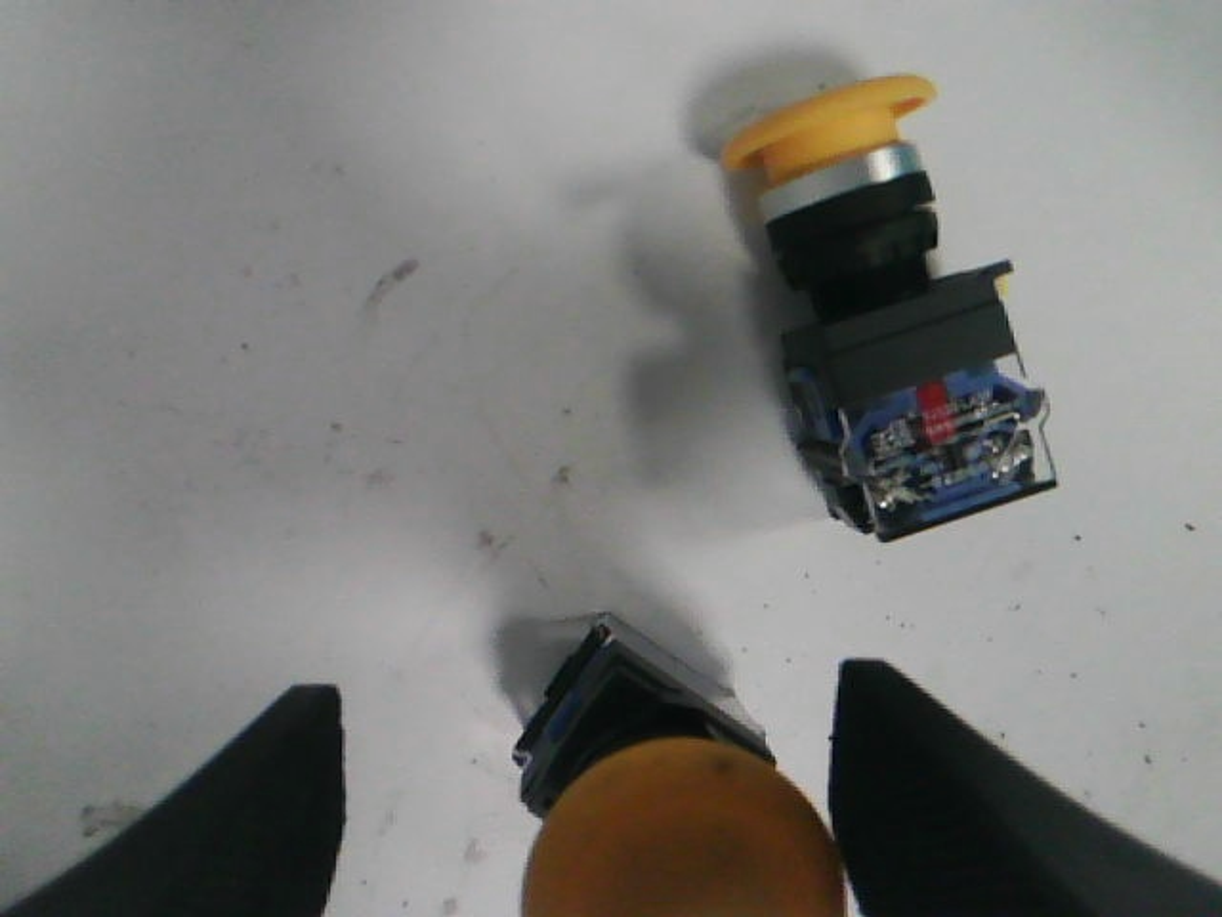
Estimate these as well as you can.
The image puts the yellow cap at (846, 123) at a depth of 0.162 m.
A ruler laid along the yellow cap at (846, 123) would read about 0.038 m.
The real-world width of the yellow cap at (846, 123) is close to 0.011 m.
